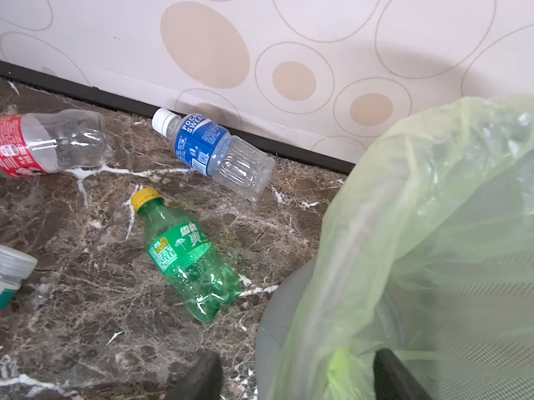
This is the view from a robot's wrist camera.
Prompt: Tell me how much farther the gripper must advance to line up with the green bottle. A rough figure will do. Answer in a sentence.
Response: For the fingertips to be even with the green bottle, the arm must advance 17 cm.

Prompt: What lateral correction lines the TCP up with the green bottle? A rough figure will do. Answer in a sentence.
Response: To line the gripper up with the green bottle, it needs to move 12 cm to the left.

